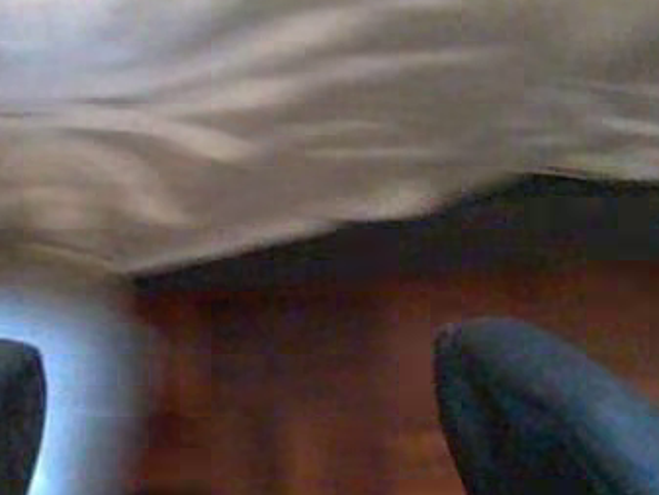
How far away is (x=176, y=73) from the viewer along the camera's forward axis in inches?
6.92

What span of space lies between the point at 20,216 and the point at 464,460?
0.17m

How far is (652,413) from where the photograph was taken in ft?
0.24

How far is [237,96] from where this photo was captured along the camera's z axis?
18.9cm

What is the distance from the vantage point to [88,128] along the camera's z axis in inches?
7.40

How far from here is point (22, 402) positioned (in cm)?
8.7

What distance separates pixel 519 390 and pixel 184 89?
0.408 ft

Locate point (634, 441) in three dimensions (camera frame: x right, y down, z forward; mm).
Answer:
(25, 16, 69)

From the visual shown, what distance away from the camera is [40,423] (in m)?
0.10

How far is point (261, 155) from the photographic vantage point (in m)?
0.22

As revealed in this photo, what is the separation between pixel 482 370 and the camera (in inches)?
3.47

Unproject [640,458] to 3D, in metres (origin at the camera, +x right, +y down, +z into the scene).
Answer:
(0.025, 0.017, 0.067)

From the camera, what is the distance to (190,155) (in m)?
0.21

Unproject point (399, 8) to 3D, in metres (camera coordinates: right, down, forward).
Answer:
(0.014, -0.051, 0.177)
